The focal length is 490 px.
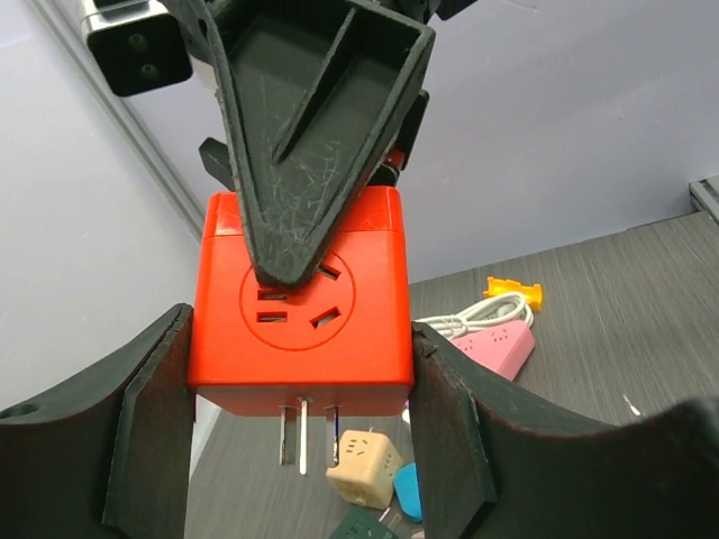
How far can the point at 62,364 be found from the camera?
56.3cm

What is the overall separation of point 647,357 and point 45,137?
0.78 m

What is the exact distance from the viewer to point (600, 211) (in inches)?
29.45

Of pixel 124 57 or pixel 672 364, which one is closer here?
pixel 124 57

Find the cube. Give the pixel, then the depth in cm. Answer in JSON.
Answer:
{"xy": [299, 303], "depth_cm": 12.5}

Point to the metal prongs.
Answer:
(303, 439)

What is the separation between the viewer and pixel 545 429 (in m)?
0.07

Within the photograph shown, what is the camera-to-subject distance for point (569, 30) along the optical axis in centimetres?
61.1

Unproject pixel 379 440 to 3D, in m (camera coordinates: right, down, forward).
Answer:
(0.020, 0.179, 0.511)

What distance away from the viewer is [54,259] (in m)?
0.59

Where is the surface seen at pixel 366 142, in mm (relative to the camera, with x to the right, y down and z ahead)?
(2, -34, 129)

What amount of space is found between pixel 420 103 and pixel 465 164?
57.5cm

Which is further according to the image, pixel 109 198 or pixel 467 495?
pixel 109 198

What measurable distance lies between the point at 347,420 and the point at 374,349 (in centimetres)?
53.5

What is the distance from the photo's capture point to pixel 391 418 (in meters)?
0.60

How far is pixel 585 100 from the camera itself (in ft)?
2.16

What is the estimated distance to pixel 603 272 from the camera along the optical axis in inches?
25.44

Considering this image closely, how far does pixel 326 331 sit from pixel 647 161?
71.8cm

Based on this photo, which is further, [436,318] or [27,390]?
[436,318]
